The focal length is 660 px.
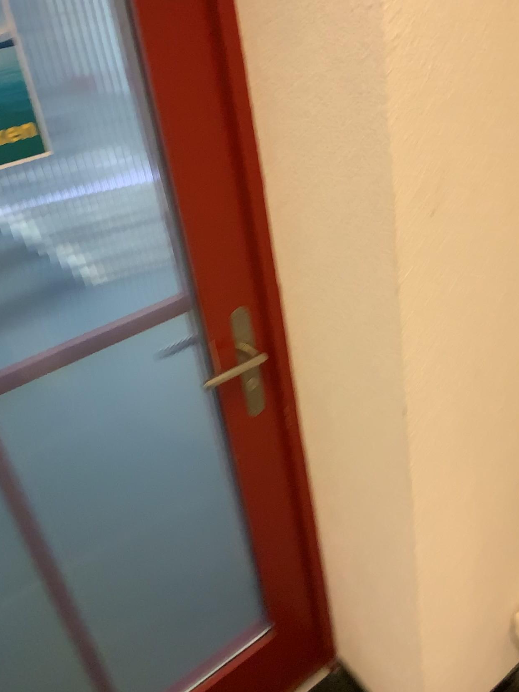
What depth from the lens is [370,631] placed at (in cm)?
144

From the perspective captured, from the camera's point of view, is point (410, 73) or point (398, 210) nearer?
point (410, 73)

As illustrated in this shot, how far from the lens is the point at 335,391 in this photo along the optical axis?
113 cm

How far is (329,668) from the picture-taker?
169 centimetres

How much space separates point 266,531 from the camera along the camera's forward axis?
1.43m

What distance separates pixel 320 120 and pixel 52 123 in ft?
1.21

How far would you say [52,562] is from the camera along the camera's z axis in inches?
46.2

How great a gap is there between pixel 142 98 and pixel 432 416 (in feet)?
2.15

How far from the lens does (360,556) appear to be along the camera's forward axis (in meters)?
1.33

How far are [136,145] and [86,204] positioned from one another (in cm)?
76

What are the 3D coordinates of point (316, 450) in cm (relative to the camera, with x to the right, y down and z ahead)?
(11, 21, 131)

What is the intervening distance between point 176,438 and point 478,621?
0.76 metres

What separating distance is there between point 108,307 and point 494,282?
0.86 metres

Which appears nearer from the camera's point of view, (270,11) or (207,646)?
(270,11)

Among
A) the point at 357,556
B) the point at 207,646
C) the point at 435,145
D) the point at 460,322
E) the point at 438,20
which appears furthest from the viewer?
the point at 207,646

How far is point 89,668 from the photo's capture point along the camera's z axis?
4.25 ft

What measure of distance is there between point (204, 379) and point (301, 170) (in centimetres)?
42

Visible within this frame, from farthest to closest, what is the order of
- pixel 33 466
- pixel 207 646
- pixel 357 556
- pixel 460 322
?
1. pixel 207 646
2. pixel 357 556
3. pixel 33 466
4. pixel 460 322

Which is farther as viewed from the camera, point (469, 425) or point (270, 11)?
point (469, 425)

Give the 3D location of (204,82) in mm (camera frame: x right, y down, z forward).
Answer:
(-81, -387, 961)

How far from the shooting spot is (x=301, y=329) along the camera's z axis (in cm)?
114

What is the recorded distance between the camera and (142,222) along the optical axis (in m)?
2.13

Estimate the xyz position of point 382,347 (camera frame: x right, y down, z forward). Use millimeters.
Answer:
(177, 3, 952)
